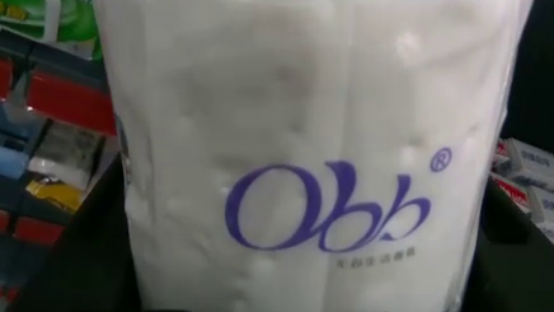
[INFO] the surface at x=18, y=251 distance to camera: 94.9 cm
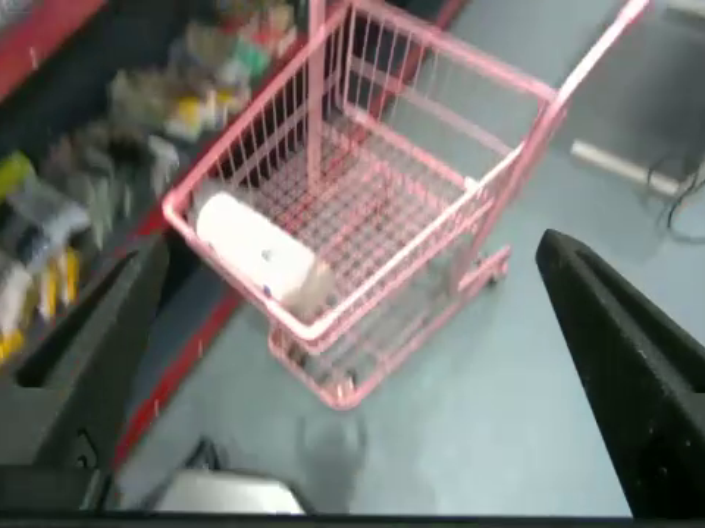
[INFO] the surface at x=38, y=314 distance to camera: 85.5 cm
